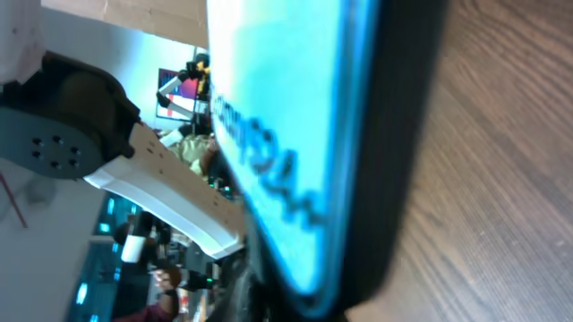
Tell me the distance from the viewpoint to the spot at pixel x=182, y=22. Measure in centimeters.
About 71.6 cm.
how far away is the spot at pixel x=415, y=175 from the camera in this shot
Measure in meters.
About 0.308 m.
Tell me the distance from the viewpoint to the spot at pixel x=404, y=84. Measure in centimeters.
About 34.4 cm.
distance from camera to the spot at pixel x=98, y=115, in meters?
About 0.242 m.
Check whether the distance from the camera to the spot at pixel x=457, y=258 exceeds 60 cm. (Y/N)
N.
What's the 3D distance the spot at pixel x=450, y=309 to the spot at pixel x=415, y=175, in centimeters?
About 12.7 cm.
